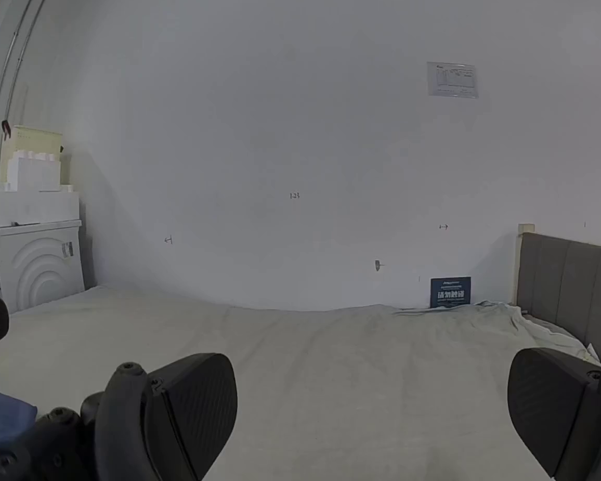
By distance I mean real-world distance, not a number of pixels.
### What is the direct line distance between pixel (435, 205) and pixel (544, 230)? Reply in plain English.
~0.54 meters

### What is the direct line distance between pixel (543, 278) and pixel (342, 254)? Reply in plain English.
~0.78 meters

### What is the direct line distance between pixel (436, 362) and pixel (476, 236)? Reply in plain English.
~0.65 meters

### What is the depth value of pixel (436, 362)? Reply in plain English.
0.67 meters or so.

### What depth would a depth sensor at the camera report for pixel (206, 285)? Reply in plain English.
I'd estimate 1.37 meters.

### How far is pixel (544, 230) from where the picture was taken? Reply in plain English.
I'd say 0.99 meters.

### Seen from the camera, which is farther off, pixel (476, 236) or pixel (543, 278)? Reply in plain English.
Pixel (476, 236) is further away.

